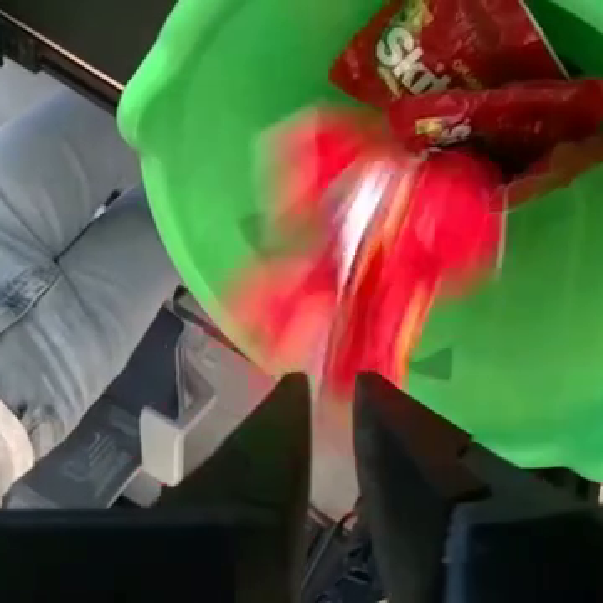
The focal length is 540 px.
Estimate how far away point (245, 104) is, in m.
0.184
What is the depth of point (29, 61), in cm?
34.9
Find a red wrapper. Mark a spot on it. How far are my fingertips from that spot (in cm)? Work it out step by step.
Where the fingertips would meet: pixel (337, 393), depth ~ 10.9 cm
Red wrapper: pixel (436, 44), depth ~ 18.9 cm
Forward = object depth - fingertip depth = 18.9 - 10.9 = 8.0 cm
Right of the fingertips ~ 4.3 cm
Down from the fingertips ~ -10.9 cm
Distance = sqrt(forward**2 + right**2 + down**2) = sqrt(8.0**2 + 4.3**2 + (-10.9)**2) = 14.2 cm
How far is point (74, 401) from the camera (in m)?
0.549
